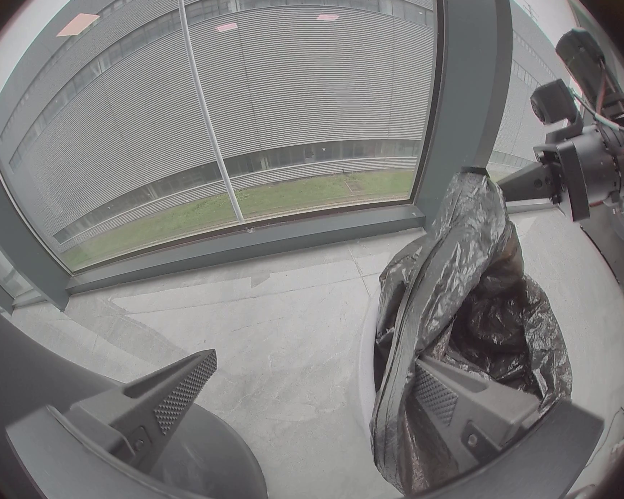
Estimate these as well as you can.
Is pixel (x=326, y=263) more distant from the camera than 1 metre? Write 1 for yes and 0 for no.
0
Is pixel (x=268, y=377) in front of pixel (x=178, y=201), as seen from the camera? Write 1 for yes and 0 for no.
1
Please determine how far apart pixel (x=220, y=216) and pixel (x=396, y=182) are. Use m. A rough figure will do. Answer in a sentence.
The estimated distance from pixel (x=396, y=182) to pixel (x=220, y=216) is 0.50 metres.
What is the Euclidean distance between pixel (x=148, y=286) and pixel (x=178, y=201) in m? A rough figure will do. Answer in a sentence.
Between pixel (x=148, y=286) and pixel (x=178, y=201), the distance is 0.27 metres.
Roughly how far is pixel (x=184, y=233) from pixel (x=268, y=377) in the actual scene in m? A rough figure will do. Answer in a sentence.
Going straight from pixel (x=184, y=233) to pixel (x=268, y=377) covers 0.45 metres.
Find the depth of pixel (x=184, y=233). Use m. A rough figure will do. Answer in a sentence.
The photo places pixel (x=184, y=233) at a depth of 0.48 metres.
What's the range from the camera to pixel (x=220, y=216) in m? A rough figure will do. Answer in a sentence.
From where the picture was taken, pixel (x=220, y=216) is about 0.48 metres away.
